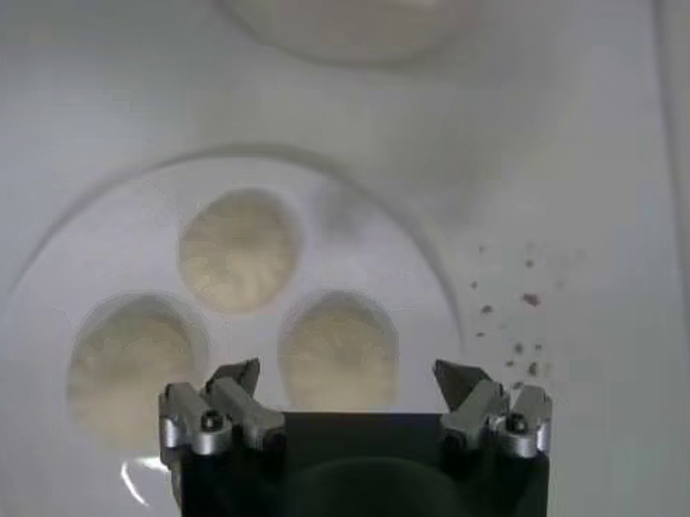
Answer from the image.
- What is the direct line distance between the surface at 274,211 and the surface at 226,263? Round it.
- 5 centimetres.
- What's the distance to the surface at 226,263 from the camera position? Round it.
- 33 centimetres.
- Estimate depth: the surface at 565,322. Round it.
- 38 centimetres.
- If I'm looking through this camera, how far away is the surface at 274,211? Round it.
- 33 centimetres.
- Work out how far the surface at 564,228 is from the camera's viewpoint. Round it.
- 39 centimetres.
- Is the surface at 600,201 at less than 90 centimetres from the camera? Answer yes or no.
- Yes.
